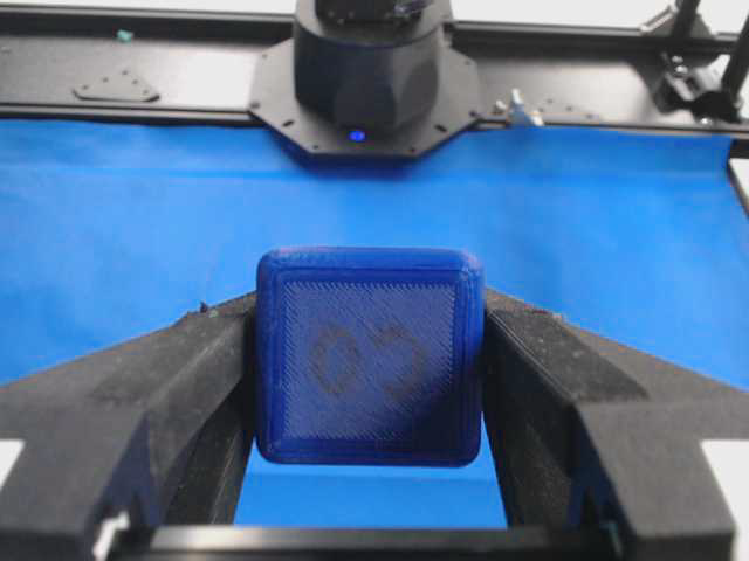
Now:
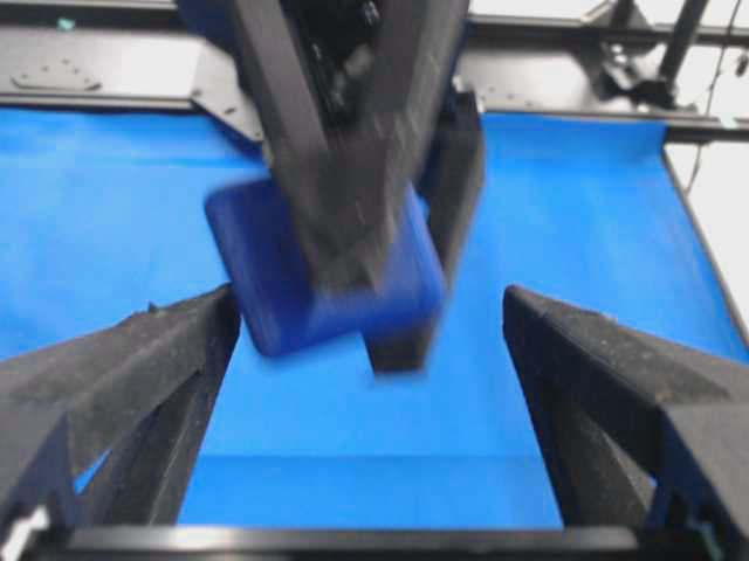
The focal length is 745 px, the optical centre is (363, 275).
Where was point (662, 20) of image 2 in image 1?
[725, 29]
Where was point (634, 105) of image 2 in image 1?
[697, 118]
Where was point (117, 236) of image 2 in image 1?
[177, 249]
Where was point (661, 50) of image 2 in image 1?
[724, 61]
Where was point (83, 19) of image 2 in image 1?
[141, 30]
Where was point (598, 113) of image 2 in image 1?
[659, 126]
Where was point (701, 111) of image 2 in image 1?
out of view
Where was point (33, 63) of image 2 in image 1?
[93, 74]
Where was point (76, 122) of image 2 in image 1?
[136, 133]
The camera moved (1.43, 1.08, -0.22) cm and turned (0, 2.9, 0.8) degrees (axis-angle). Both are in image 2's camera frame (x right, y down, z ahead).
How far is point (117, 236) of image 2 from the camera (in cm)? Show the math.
Same point in image 1: (177, 249)
Lens distortion: small
Without the rotation = (177, 249) rotated by (0, -2.9, -0.8) degrees = (136, 252)
Shift in x = 136 − 117 = 19 px
Pixels from centre = 136 − 363 = -227 px
Depth = (focal length × move right − pixels from centre × move ahead) ÷ shift = (745 × 1.43 − (-227) × (-0.22)) ÷ 19 = (1065.35 − 49.94) ÷ 19 = 1015.41 ÷ 19 = 53.4 cm
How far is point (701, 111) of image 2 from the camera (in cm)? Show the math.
Same point in image 1: out of view, so can't triangulate
Depth by eye ≈ 70.6 cm
